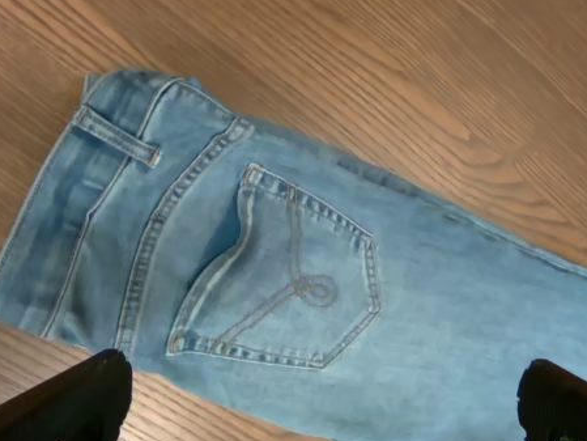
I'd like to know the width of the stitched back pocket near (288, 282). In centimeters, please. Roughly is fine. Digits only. 14
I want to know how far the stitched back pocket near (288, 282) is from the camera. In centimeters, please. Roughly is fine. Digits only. 34
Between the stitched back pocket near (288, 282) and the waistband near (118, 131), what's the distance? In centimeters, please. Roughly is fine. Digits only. 17
